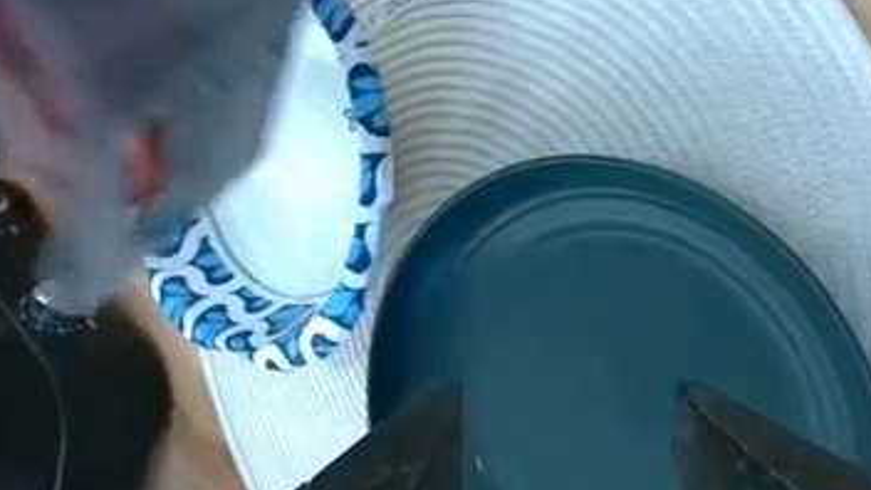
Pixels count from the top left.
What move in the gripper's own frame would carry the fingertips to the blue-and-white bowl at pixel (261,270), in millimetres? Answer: 127mm left; 77mm down; 274mm forward
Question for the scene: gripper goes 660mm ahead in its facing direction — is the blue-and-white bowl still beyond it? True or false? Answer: False
